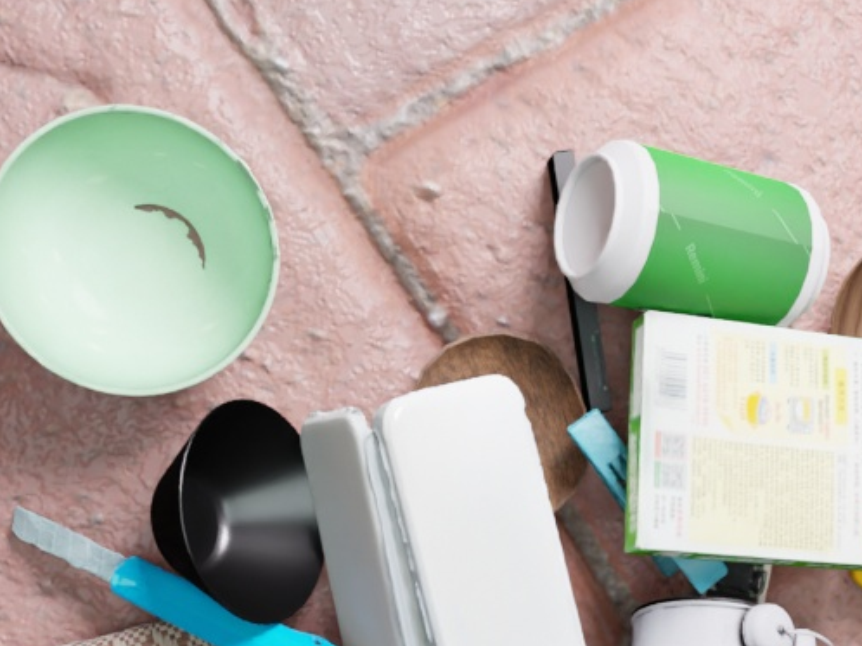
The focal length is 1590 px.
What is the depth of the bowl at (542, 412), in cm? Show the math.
Opposite edges: (447, 345), (586, 470)
Physical span parallel to the image plane ≈ 10.9 cm
Apparent span = √((586 − 447)² + (470 − 345)²) = 187 px
Depth = focal length × physical span ÷ apparent span = 1590 × 10.9 ÷ 187 = 92.7 cm
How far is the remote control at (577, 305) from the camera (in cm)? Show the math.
Opposite edges: (558, 151), (598, 410)
Physical span parallel to the image plane ≈ 15.1 cm
Apparent span = √((598 − 558)² + (410 − 151)²) = 262 px
Depth = focal length × physical span ÷ apparent span = 1590 × 15.1 ÷ 262 = 91.6 cm
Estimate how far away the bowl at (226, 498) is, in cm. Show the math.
Opposite edges: (247, 399), (247, 621)
Physical span parallel to the image plane ≈ 12.3 cm
Apparent span = 621 − 399 = 222 px
Depth = focal length × physical span ÷ apparent span = 1590 × 12.3 ÷ 222 = 88.1 cm
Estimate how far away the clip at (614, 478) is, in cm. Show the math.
Opposite edges: (575, 420), (711, 588)
Physical span parallel to the image plane ≈ 12.6 cm
Apparent span = √((711 − 575)² + (588 − 420)²) = 216 px
Depth = focal length × physical span ÷ apparent span = 1590 × 12.6 ÷ 216 = 92.8 cm
